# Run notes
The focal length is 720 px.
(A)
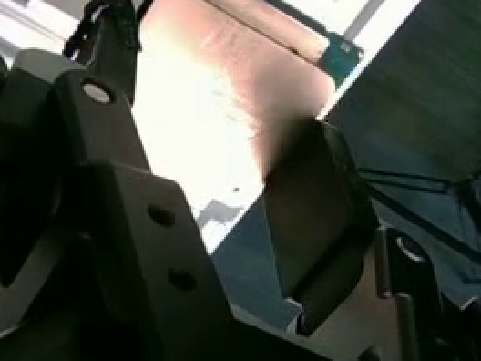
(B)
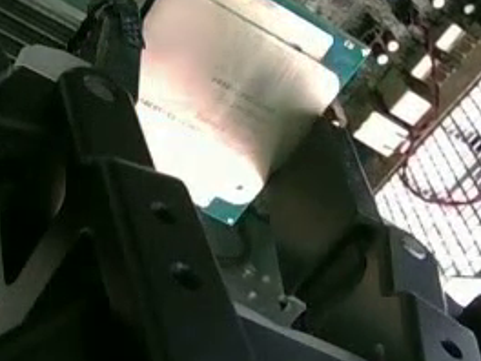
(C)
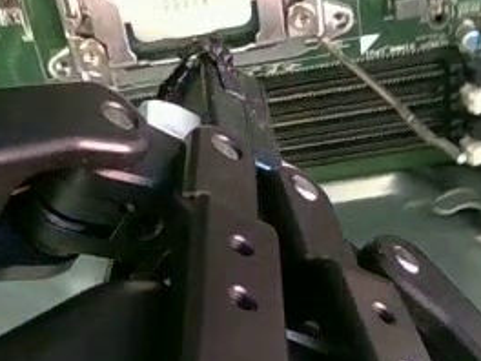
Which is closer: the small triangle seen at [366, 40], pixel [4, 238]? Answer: pixel [4, 238]
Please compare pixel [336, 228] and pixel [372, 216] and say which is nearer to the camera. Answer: pixel [336, 228]
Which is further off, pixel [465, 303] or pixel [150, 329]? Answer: pixel [465, 303]
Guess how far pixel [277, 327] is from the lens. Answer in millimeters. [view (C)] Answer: 85 millimeters
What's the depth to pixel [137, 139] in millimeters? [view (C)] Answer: 113 millimeters
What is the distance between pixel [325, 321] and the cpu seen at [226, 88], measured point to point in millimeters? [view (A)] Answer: 54 millimeters
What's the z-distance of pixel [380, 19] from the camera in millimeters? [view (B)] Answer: 357 millimeters
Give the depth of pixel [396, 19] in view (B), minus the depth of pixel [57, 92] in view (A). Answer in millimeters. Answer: 247 millimeters
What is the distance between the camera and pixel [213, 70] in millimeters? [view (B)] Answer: 152 millimeters
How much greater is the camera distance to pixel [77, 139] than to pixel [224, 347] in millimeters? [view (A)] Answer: 22 millimeters
